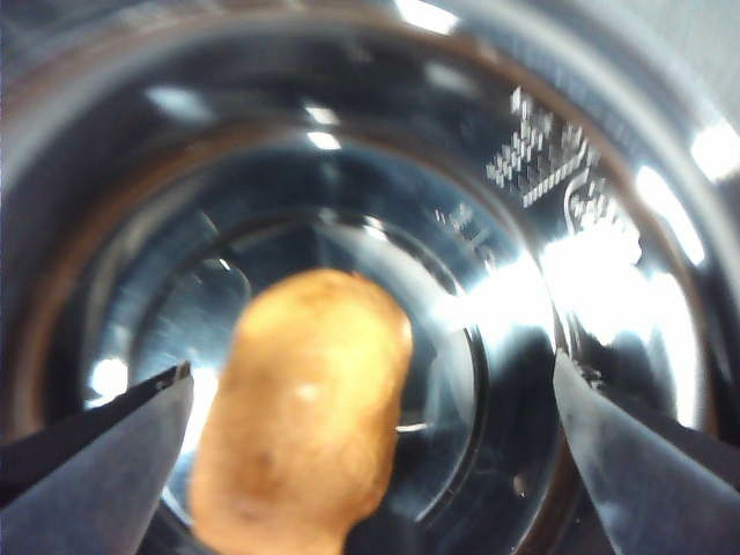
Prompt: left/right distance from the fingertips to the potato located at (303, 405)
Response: For the potato located at (303, 405): 0.020 m to the left.

